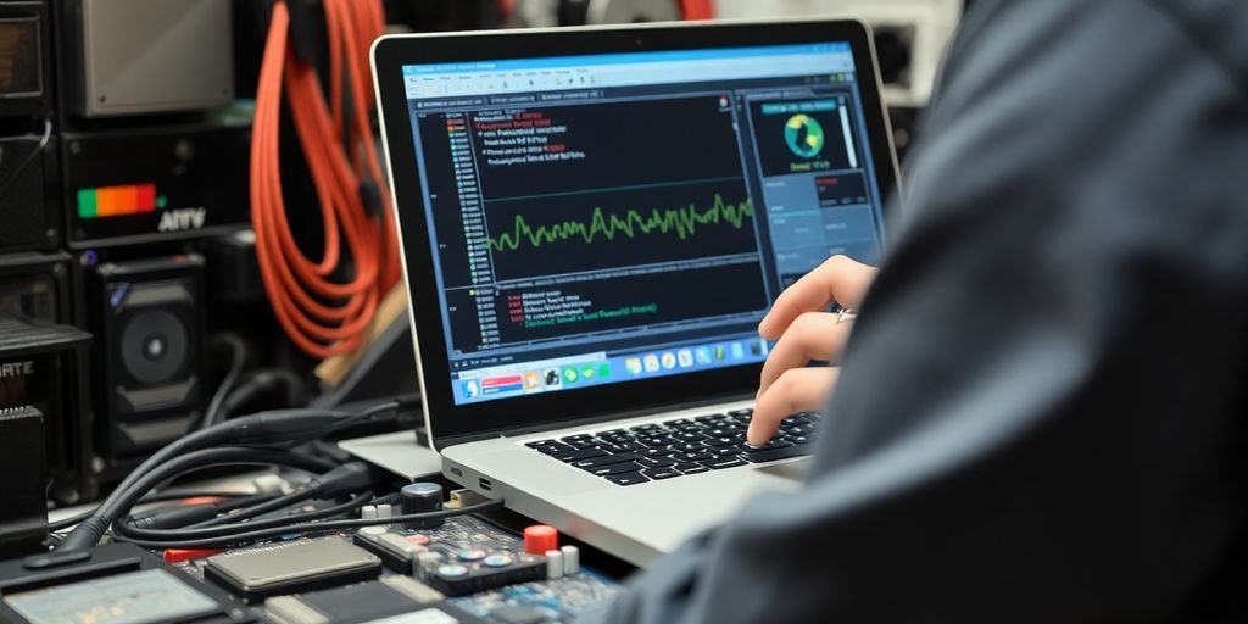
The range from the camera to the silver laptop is 142 cm.
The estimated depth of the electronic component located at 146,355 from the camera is 153 cm.
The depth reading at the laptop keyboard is 133 cm.
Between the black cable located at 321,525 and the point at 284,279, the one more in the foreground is the black cable located at 321,525.
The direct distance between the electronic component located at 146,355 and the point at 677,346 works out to 35 cm.
